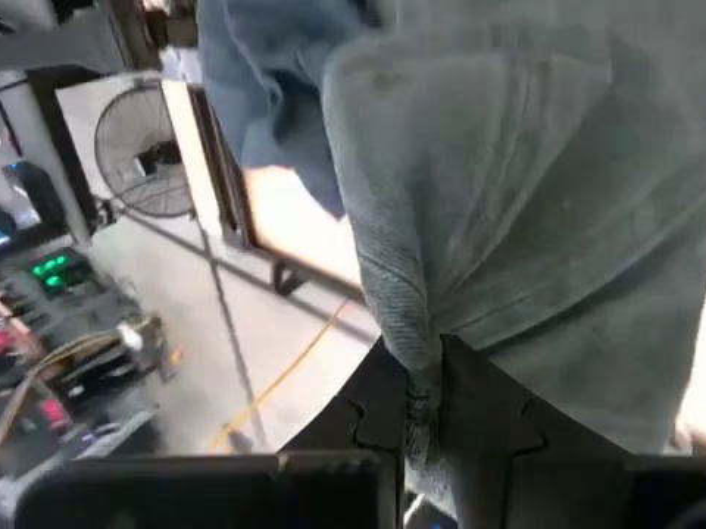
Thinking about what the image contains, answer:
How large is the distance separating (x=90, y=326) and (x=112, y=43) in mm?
4686

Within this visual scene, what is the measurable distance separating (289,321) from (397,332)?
8.904 ft

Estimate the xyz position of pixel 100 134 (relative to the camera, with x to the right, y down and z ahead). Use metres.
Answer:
(-1.012, -0.523, 1.952)

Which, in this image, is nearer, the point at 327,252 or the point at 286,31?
the point at 286,31

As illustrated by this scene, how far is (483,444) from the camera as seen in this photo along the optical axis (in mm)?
68

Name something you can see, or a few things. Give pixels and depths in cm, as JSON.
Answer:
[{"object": "grey hat", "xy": [412, 348], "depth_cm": 9.2}]

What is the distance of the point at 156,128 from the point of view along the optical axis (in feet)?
6.73

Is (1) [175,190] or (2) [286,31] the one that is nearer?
(2) [286,31]

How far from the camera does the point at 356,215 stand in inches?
3.96

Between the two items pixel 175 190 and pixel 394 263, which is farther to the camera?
pixel 175 190

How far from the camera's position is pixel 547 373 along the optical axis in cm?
12.6

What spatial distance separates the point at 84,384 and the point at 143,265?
1.46 m

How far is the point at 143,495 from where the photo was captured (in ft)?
0.12

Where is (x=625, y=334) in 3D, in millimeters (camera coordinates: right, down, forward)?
(79, 20, 133)

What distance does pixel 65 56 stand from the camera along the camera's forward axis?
2.037 feet

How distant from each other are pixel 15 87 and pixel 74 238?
355 mm

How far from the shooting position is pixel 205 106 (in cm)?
77.4

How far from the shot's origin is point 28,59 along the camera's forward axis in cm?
60.9
